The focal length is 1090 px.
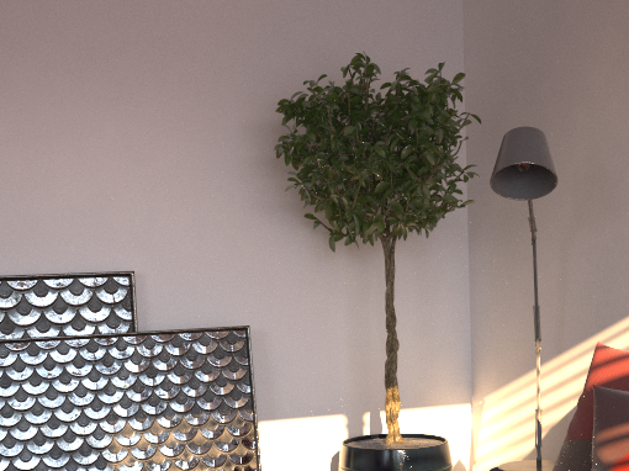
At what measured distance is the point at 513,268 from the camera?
4447mm

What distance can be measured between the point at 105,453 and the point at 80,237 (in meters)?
0.83

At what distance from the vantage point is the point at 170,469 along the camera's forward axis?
13.1 ft

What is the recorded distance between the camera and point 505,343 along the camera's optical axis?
451cm

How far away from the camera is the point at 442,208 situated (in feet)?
13.9

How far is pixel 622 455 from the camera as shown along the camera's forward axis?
2523 millimetres

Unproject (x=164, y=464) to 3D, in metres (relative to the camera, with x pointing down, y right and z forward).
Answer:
(0.85, -0.56, 3.99)

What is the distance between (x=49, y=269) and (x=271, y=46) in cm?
126

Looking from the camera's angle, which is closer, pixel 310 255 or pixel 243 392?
pixel 243 392

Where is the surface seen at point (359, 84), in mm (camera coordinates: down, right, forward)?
(-554, 164, 4155)

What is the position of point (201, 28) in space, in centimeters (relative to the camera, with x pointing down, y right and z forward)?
(-80, -44, 437)

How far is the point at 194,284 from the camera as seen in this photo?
14.1 ft

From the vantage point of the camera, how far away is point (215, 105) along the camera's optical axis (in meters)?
4.37

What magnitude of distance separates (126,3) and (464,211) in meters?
1.65

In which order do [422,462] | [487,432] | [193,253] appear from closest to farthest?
[422,462]
[193,253]
[487,432]

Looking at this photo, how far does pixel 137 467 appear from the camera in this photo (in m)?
3.95

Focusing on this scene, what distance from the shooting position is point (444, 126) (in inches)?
160

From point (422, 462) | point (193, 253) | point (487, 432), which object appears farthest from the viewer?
point (487, 432)

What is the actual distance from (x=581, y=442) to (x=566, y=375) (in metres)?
1.28

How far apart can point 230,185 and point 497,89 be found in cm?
115

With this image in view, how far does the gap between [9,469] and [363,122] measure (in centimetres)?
180

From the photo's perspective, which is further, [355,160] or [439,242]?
[439,242]

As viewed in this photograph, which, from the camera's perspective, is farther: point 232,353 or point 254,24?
point 254,24
